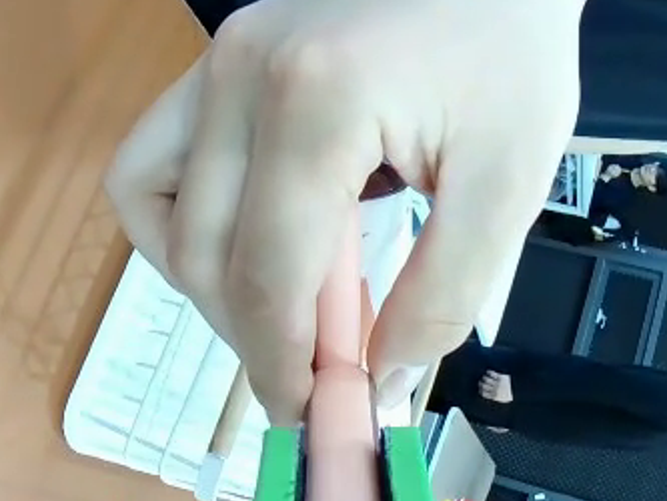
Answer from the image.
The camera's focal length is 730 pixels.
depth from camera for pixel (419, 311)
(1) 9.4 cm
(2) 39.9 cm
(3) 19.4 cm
3
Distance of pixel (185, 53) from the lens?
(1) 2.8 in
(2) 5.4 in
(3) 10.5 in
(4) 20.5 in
4
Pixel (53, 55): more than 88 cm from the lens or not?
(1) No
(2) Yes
1
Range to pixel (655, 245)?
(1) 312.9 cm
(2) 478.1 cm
2
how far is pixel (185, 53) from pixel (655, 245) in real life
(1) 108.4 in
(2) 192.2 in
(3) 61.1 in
2
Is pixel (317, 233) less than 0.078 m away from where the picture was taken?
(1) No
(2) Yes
1
